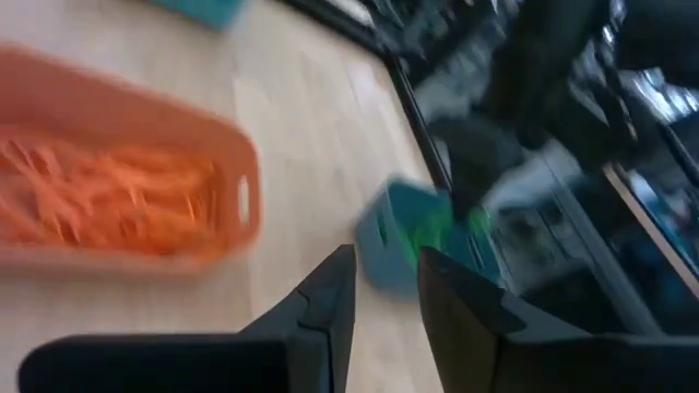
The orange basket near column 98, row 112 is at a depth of 0.211 m.
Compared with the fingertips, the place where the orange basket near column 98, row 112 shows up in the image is higher.
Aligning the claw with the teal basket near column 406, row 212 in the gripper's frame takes 0.049 m right and 0.095 m down.
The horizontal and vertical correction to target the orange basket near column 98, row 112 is 0.162 m left and 0.030 m up.
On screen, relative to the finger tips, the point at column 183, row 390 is lower.
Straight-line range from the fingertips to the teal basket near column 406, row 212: 0.285 m.
